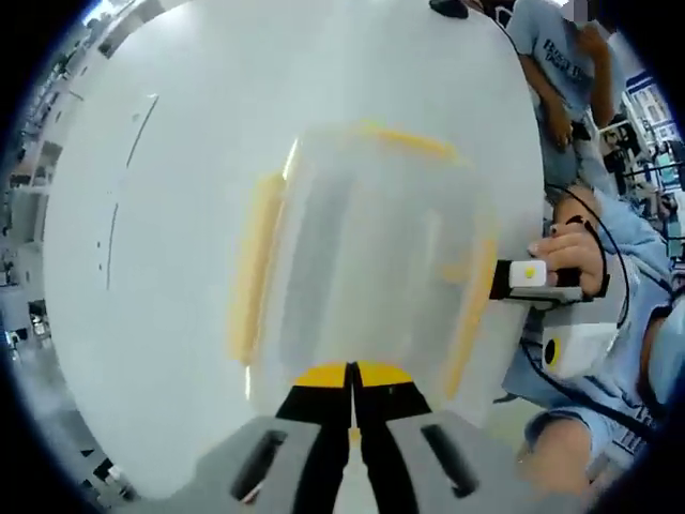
The translucent storage box seen at (363, 247) appears at a camera distance of 19.4 cm.
The Euclidean distance from the point at (319, 79) to the translucent storage box seen at (363, 247) measures 19.0 cm.
The z-distance from the camera to the point at (319, 79) is 18.9 cm.
From where the picture was taken, the point at (529, 166) is about 20.4 cm away.
Measured in 3D, the distance from the point at (416, 298) to the point at (412, 252) is 4.2 cm.
The distance between the lens and the point at (425, 267) is 19.7 cm.
